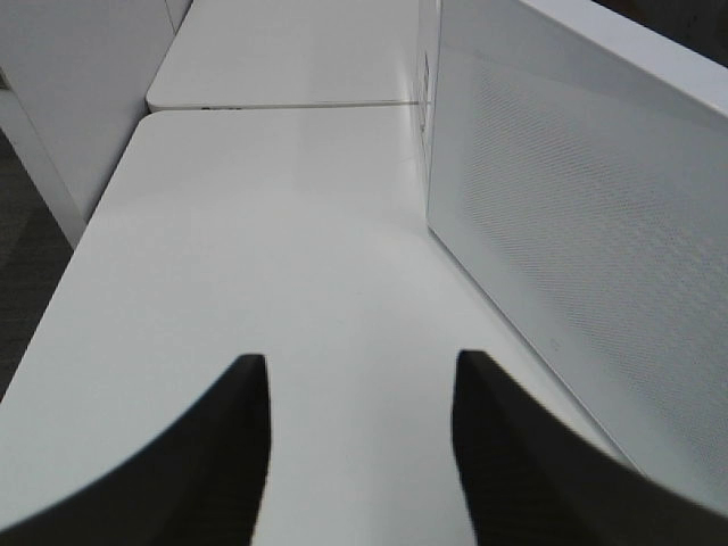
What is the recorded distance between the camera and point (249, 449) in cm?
10.4

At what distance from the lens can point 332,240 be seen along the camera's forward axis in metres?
0.526

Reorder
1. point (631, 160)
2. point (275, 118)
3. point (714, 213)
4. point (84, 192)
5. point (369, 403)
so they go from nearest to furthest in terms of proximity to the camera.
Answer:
point (714, 213)
point (631, 160)
point (369, 403)
point (84, 192)
point (275, 118)

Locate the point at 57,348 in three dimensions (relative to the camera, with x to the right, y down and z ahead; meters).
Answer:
(-0.248, 0.082, 0.461)

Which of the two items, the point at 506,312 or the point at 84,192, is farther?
the point at 84,192

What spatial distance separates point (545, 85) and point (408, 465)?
25.5 centimetres

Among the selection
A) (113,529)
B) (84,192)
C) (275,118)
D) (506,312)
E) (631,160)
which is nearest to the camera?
(113,529)

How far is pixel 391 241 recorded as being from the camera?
52.1cm

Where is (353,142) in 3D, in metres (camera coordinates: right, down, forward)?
(-0.010, -0.118, 0.627)

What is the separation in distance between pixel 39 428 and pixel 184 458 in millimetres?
409

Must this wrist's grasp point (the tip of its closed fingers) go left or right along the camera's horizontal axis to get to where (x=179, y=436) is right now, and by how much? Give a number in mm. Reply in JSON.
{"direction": "left", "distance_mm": 27}

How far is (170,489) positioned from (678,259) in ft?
0.894

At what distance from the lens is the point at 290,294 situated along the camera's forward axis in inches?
19.09

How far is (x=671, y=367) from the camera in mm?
304

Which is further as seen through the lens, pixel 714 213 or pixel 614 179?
pixel 614 179

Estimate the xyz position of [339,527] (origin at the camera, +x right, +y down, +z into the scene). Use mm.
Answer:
(-14, 175, 354)

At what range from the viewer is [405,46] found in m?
0.768

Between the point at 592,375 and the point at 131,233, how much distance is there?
42.6 cm

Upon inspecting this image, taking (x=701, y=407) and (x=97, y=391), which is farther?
(x=97, y=391)

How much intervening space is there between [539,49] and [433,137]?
153 millimetres

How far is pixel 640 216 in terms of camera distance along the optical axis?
0.943ft

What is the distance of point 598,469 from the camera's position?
7.5 centimetres

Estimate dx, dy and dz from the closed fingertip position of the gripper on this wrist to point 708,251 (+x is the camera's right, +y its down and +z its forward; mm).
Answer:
(157, -30, 137)

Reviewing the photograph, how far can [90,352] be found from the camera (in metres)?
0.456

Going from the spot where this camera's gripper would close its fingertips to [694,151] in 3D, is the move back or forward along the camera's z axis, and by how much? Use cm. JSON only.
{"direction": "forward", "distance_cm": 12.6}

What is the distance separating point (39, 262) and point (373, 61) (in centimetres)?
112.4

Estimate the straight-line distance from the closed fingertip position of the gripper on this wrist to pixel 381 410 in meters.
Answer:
0.299
